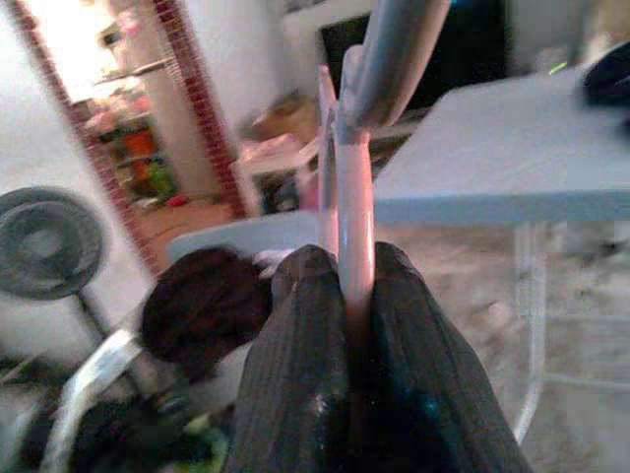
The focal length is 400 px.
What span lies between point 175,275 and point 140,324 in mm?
118

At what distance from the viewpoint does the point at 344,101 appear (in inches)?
3.00

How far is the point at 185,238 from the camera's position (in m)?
0.911

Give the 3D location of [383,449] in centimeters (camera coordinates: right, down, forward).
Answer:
(1.1, 3.6, 6.5)

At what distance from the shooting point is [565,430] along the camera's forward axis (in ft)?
2.971

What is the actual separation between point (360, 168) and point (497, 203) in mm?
462

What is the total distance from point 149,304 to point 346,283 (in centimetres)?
76.7

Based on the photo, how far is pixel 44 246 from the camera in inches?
35.82

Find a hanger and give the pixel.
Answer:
[354, 187]

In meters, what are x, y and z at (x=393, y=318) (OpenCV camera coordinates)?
(0.013, 0.015, 0.066)

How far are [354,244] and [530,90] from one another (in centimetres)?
101.3

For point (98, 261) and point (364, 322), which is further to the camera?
point (98, 261)

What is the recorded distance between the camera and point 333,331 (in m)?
0.063

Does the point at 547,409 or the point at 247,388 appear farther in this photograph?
the point at 547,409

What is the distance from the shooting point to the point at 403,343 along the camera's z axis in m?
0.062

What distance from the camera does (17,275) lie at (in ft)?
2.816

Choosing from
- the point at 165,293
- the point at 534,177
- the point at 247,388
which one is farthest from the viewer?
the point at 165,293

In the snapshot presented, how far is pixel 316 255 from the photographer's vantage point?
81 mm
